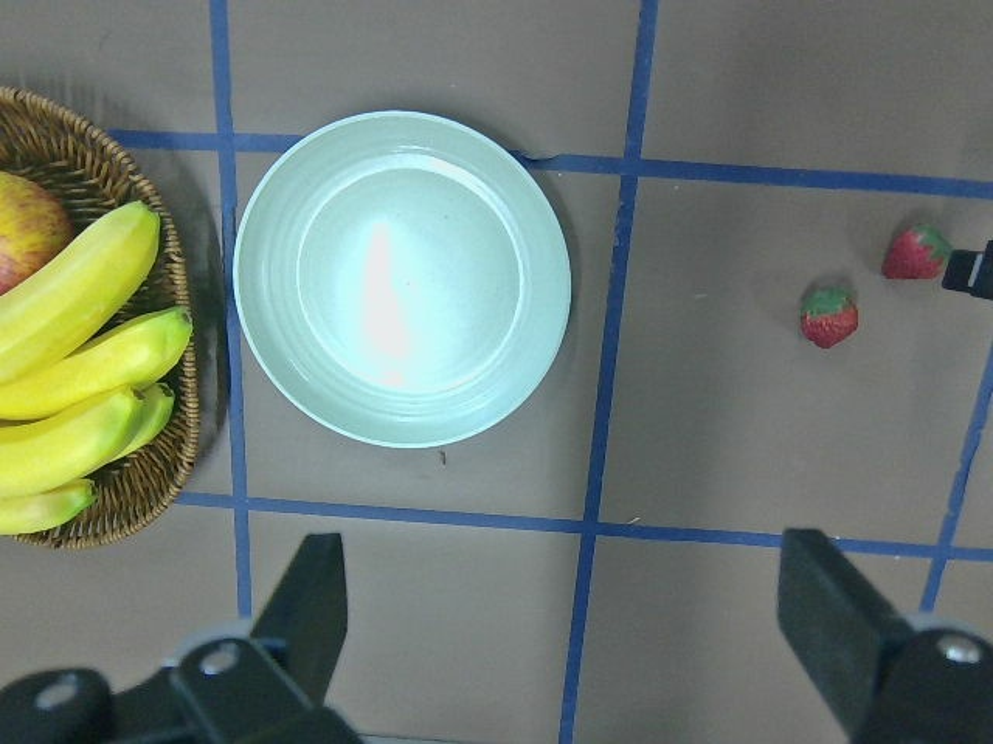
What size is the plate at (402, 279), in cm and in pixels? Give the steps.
Real span: about 19.7 cm
Opposite edges: (235, 279), (571, 279)
Span in the image = 571 - 235 = 336 px
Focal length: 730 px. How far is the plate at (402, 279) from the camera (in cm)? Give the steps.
Depth = focal length * real span / span in the image = 730 * 19.7 / 336 = 42.8 cm
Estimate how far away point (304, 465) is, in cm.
48.8
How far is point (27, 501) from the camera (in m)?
0.432
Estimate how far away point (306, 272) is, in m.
0.440
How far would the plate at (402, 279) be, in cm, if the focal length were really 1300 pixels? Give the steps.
Depth = focal length * real span / span in the image = 1300 * 19.7 / 336 = 76.2 cm
